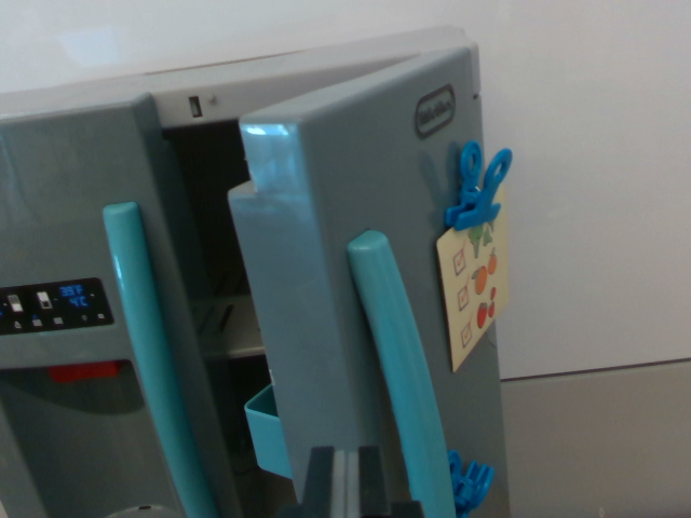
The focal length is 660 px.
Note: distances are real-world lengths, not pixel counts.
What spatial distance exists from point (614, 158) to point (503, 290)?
0.674 feet

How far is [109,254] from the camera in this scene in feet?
1.050

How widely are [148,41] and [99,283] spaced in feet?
0.786

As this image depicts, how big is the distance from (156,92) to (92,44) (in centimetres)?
21.7

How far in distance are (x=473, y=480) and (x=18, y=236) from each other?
0.839 ft

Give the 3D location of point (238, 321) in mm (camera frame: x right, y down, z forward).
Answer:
(-62, 31, 369)

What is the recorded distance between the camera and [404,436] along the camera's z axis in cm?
26.0

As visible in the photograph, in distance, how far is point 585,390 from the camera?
0.579 metres

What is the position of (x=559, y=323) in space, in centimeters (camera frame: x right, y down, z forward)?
(17.7, 4.9, 55.8)

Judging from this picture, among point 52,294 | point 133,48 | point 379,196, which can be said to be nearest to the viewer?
point 379,196

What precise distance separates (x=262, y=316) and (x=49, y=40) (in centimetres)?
35.9

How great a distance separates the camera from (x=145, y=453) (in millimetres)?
407

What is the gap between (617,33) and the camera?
1.549 feet

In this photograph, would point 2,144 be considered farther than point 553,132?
No

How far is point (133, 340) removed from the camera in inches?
12.70

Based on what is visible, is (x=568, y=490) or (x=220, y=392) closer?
(x=220, y=392)

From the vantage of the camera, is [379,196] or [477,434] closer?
[379,196]

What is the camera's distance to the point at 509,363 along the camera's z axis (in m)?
0.575

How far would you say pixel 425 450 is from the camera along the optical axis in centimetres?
26.2

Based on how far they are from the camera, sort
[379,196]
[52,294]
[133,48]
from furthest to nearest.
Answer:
[133,48], [52,294], [379,196]

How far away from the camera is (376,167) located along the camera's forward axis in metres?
0.246

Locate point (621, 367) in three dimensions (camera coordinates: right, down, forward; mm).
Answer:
(233, 88, 571)

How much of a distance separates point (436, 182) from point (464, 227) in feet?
0.089
